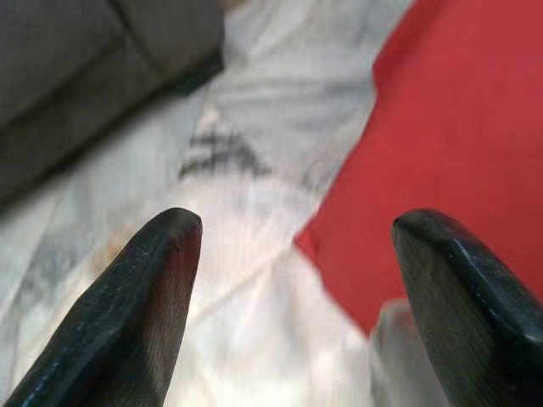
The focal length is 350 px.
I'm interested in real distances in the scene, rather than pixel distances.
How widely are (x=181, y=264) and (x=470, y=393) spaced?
6.5 centimetres

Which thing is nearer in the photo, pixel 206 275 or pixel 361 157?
pixel 361 157

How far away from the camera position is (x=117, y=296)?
0.06 metres

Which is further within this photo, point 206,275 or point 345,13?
point 345,13

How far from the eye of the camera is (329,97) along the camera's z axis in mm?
713

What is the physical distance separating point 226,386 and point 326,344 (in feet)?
0.55

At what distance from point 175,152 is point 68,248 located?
30.3 cm

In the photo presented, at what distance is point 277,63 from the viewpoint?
78.9cm

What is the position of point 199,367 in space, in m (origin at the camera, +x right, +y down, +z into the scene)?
(-0.117, 0.266, 0.552)

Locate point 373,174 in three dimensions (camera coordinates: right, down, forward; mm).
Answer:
(107, -30, 364)

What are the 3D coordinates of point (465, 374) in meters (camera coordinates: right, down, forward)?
(0.038, 0.034, 0.067)

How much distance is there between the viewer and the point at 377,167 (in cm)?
35.7

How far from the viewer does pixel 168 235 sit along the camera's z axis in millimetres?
77

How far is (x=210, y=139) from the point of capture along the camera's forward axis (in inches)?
29.67

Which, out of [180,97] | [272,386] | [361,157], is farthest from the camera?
[180,97]

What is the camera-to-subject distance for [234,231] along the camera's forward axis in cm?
63.9

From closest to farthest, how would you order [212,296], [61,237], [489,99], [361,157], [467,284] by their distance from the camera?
[467,284]
[489,99]
[361,157]
[212,296]
[61,237]

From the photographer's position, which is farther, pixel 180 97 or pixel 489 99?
pixel 180 97

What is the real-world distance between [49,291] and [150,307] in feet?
2.54

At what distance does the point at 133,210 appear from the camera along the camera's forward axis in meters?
0.73

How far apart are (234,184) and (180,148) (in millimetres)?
175

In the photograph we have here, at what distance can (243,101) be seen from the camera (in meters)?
0.77

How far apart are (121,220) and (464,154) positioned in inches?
25.91
